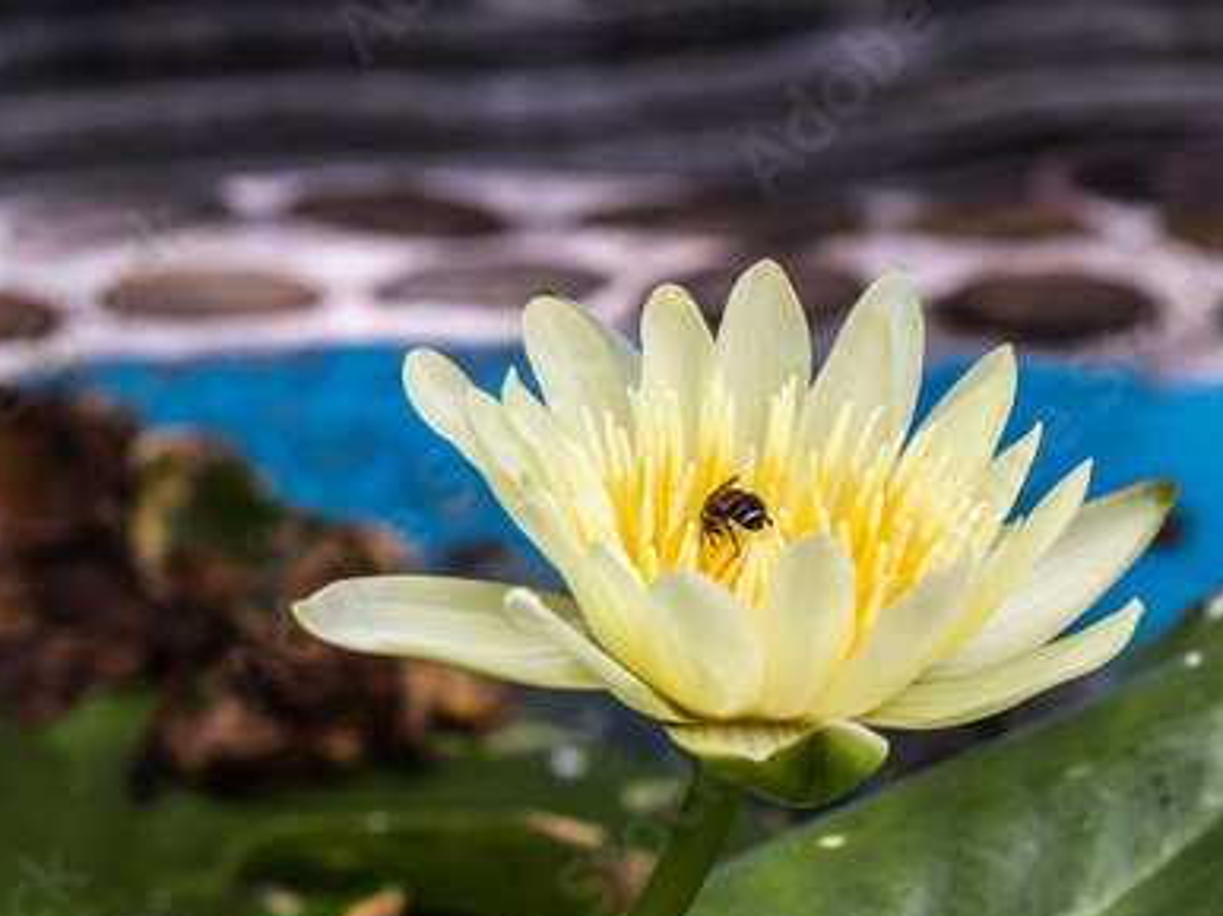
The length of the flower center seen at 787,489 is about two inches.
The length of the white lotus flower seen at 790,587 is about four inches.
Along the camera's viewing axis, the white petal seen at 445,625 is twelve inches out.
